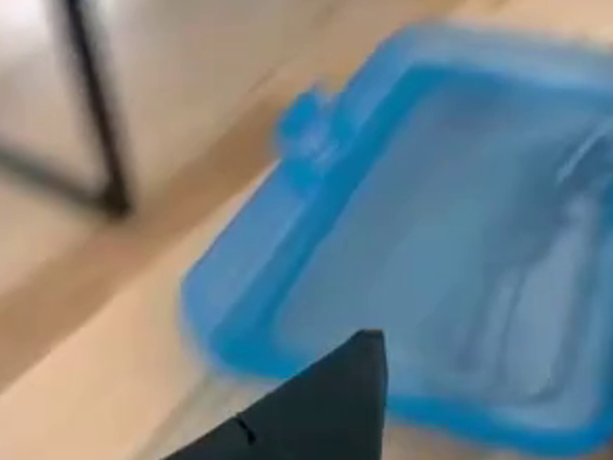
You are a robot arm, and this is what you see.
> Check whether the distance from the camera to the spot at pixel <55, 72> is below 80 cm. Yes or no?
yes
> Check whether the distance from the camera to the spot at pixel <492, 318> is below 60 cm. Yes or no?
yes
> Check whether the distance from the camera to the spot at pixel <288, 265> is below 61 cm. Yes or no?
yes
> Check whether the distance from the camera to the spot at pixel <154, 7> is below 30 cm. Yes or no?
no
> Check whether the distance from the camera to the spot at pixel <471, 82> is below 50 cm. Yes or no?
yes
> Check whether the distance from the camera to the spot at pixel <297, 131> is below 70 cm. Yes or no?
yes
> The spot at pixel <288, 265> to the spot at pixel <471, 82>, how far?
approximately 15.6 cm
